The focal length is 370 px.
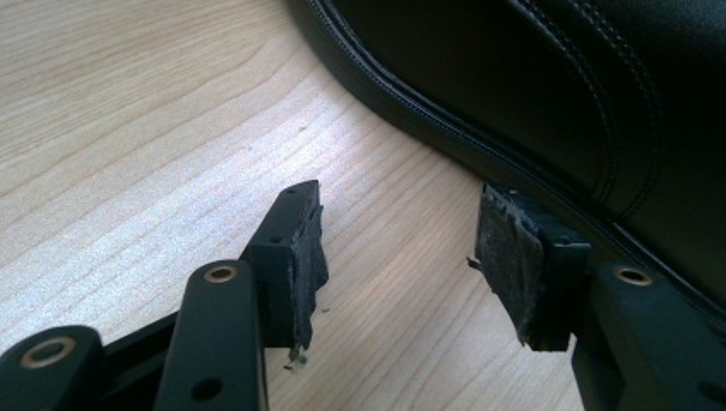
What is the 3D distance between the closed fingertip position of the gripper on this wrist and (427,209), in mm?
26

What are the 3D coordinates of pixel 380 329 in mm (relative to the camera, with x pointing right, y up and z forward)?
(6, -39, 116)

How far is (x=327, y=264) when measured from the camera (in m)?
0.118

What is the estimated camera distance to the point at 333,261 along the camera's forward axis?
4.67 inches

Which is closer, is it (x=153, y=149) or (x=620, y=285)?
(x=620, y=285)

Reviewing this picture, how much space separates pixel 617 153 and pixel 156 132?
0.134 metres

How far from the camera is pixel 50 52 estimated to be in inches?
4.48

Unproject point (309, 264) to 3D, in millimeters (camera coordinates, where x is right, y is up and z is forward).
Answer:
(-12, -14, 85)

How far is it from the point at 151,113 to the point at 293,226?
75mm

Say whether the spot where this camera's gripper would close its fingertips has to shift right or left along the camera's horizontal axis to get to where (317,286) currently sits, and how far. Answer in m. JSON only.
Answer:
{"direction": "left", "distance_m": 0.024}

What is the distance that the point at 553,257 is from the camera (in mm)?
70

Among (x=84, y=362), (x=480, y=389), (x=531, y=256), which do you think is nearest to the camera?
(x=84, y=362)

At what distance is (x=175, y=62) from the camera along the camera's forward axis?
124 millimetres

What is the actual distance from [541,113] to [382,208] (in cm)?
5.7

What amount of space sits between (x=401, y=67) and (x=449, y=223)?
57 mm

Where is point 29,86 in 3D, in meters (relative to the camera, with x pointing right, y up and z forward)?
(-0.098, 0.035, 0.109)

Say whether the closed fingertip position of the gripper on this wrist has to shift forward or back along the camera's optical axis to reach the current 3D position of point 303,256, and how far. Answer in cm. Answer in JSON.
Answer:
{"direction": "back", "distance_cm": 3.2}

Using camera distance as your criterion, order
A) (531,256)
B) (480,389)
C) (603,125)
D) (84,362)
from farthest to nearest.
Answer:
(480,389) → (603,125) → (531,256) → (84,362)

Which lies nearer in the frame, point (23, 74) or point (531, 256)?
point (531, 256)

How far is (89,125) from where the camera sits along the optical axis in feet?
0.362

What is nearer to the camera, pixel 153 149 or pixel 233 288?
pixel 233 288

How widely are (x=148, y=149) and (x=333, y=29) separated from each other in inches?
2.85

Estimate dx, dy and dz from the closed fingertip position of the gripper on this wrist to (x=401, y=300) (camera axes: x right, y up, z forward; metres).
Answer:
(0.002, -0.025, 0.009)

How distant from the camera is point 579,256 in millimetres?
69

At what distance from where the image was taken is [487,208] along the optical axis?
0.326ft

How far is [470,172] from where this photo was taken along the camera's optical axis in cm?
14.4

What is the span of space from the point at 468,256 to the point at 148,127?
0.115 metres
